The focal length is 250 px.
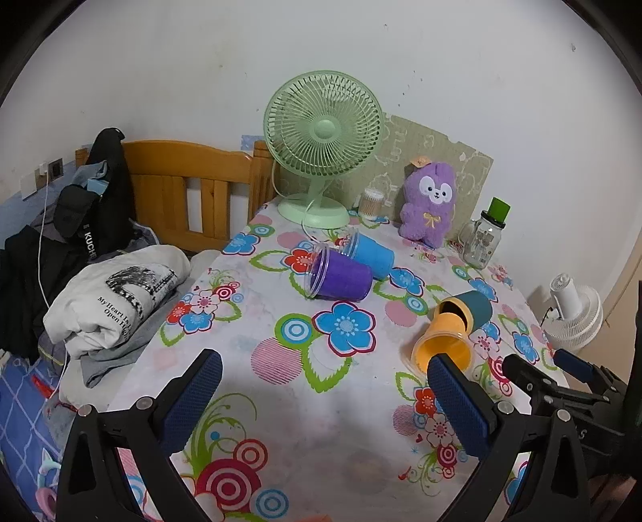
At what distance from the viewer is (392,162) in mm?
575

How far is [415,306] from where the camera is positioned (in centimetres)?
37.9

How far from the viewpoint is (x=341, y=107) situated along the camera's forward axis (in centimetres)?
34.8

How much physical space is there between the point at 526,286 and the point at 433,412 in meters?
0.829

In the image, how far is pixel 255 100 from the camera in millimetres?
506

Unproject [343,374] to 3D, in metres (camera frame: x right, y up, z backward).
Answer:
(0.022, -0.104, -0.259)

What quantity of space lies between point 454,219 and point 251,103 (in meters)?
0.655

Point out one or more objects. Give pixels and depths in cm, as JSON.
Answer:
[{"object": "tablecloth", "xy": [281, 402], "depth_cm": 21.8}]

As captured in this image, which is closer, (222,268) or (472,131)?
(222,268)

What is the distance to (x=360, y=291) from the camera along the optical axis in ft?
1.106

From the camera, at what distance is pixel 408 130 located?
518 millimetres

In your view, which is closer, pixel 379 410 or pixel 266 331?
pixel 379 410

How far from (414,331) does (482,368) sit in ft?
0.409

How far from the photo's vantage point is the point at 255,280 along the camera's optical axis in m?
0.352

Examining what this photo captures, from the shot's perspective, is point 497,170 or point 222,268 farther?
point 497,170

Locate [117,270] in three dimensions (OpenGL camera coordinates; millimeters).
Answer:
(-443, 20, -393)

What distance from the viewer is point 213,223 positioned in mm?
703

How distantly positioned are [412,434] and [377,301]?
0.205 meters
